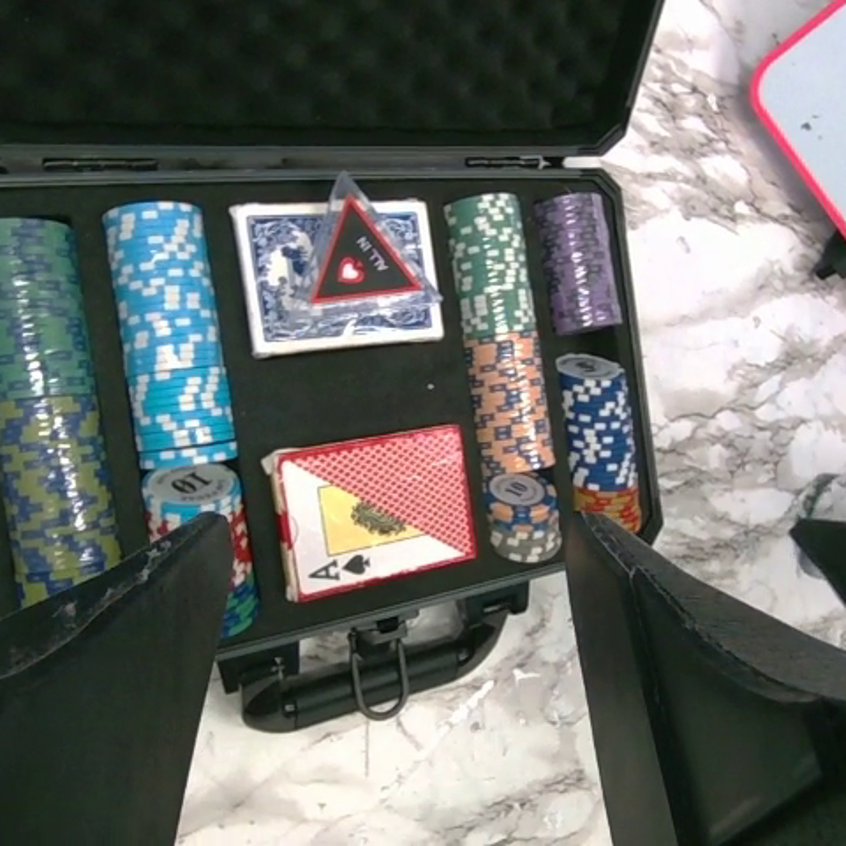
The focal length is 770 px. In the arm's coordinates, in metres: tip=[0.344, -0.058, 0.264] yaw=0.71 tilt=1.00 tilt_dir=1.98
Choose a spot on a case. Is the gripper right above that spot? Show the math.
Case: pixel (103, 104)
Spot straight below the gripper: (210, 499)
Offset right in the picture ≈ -0.055 m
Offset up in the picture ≈ 0.162 m
Picture right, in the arm's axes = (cos(yaw), sin(yaw)) = (cos(0.71), sin(0.71)) = (0.758, 0.652)
Picture up, in the arm's axes = (-sin(yaw), cos(yaw)) = (-0.652, 0.758)
Move = offset right × picture right + offset up × picture up = -0.055 × (0.758, 0.652) + 0.162 × (-0.652, 0.758) = (-0.147, 0.087) m
Target = tip + move = (0.344, -0.058) + (-0.147, 0.087) = (0.197, 0.029) m
Distance to move = √((-0.147)² + 0.087²) = 0.171 m
Lined up (within 0.02 m)? 0.171 ≥ 0.02, so no
